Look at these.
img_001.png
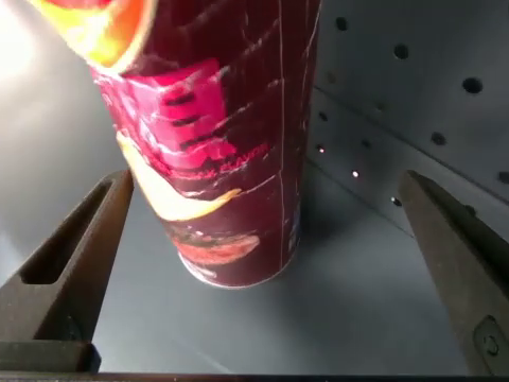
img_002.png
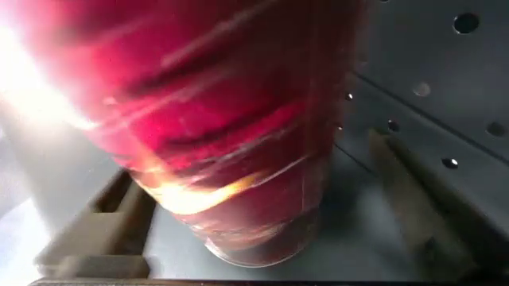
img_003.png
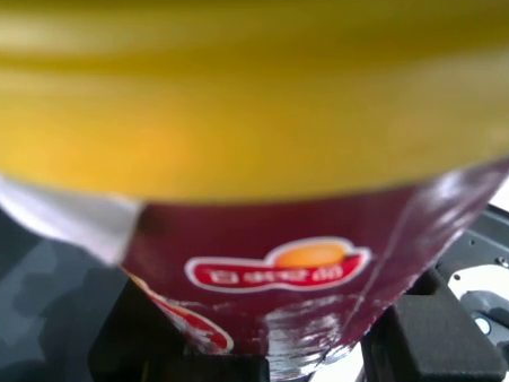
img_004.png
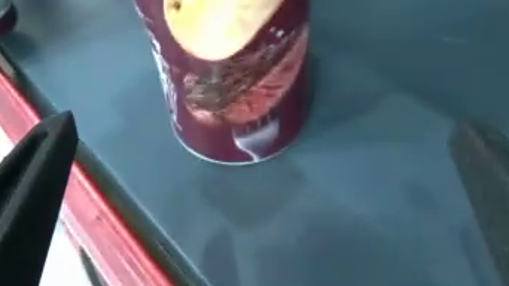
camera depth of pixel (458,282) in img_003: 39.9 cm
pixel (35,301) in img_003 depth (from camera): 20.7 cm
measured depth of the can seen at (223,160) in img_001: 9.1 cm
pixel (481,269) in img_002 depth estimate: 6.2 cm
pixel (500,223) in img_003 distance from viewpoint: 43.3 cm
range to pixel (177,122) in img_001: 7.7 cm
